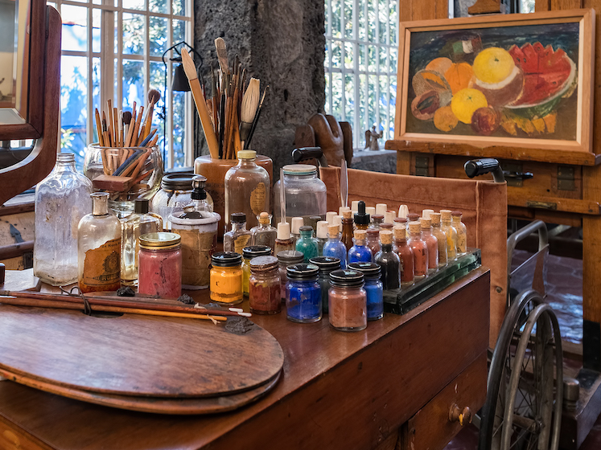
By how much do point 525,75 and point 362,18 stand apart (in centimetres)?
210

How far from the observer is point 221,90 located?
1557 mm

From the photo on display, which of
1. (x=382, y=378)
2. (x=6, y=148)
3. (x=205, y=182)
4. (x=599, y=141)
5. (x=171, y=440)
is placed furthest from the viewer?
(x=599, y=141)

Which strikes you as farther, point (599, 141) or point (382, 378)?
point (599, 141)

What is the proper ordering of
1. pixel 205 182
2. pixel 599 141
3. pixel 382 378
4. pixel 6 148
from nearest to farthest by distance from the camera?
pixel 382 378 → pixel 205 182 → pixel 6 148 → pixel 599 141

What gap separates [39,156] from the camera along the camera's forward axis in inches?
49.6

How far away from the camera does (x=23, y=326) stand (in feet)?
3.09

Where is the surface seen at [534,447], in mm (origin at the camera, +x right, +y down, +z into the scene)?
(740, 707, 2072)

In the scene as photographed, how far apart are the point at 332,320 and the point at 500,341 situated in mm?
740

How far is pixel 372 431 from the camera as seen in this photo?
1058 mm

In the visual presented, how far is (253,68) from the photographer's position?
300 centimetres

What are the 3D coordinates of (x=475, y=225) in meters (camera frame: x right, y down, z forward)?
(0.54, 0.00, 1.96)

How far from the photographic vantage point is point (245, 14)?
9.75 ft

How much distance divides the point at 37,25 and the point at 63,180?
336 mm

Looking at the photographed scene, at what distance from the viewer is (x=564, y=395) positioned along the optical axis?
246 centimetres

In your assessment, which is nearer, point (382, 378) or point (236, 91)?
point (382, 378)

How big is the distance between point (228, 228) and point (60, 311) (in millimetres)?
537

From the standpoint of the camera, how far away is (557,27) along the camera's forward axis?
269 cm

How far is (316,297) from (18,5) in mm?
858

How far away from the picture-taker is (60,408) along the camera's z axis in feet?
2.57

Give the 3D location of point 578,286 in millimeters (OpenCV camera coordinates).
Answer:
(1994, 436, 4665)

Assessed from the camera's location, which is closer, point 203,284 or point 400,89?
point 203,284

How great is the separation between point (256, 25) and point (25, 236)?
1.57 m
